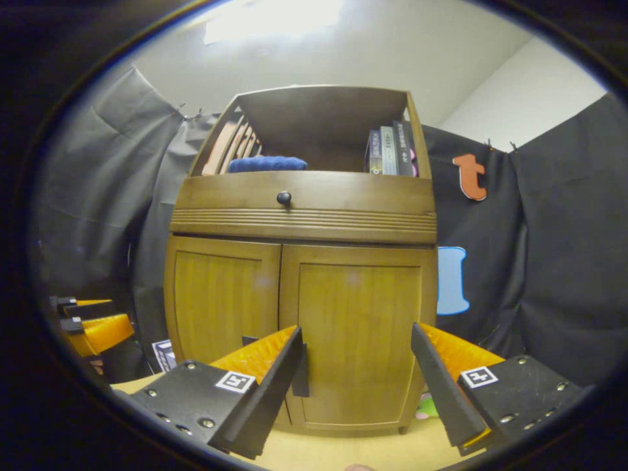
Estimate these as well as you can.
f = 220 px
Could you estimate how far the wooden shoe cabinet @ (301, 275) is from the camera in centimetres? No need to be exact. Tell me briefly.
The wooden shoe cabinet @ (301, 275) has a depth from the camera of 35 cm.
